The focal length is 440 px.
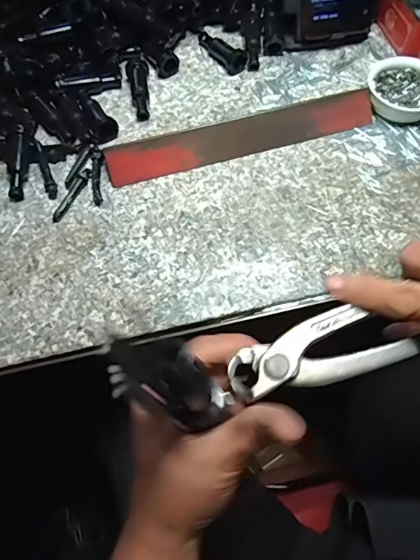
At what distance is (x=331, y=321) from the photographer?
9.28 inches

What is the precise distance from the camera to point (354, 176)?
0.406m

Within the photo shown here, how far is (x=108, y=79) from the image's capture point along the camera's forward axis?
44.9cm

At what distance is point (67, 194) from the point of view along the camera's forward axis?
0.401 metres

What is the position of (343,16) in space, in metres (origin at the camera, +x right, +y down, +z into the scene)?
(0.143, -0.284, 0.457)

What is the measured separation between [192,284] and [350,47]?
34.2 cm

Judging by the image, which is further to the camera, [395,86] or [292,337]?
[395,86]

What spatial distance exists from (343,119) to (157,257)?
23.3 cm

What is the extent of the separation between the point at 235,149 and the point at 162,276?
14.5 cm

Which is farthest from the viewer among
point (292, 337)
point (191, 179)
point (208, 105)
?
point (208, 105)

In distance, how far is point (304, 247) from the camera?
374 mm

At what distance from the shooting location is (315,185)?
1.320 ft

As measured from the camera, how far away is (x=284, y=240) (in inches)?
14.83

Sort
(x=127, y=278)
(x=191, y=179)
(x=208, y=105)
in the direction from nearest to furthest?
1. (x=127, y=278)
2. (x=191, y=179)
3. (x=208, y=105)

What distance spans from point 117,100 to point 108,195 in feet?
0.412

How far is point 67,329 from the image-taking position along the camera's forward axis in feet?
1.142

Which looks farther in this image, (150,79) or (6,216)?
(150,79)

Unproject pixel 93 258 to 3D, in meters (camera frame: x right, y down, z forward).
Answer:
(-0.098, -0.019, 0.374)

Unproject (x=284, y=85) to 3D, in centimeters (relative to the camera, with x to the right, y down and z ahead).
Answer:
(7.9, -20.8, 46.0)

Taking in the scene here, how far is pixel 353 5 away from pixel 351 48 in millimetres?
46

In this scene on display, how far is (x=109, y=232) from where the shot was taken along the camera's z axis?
0.385m

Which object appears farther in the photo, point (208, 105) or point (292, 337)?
point (208, 105)

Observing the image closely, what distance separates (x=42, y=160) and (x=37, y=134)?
0.045 meters
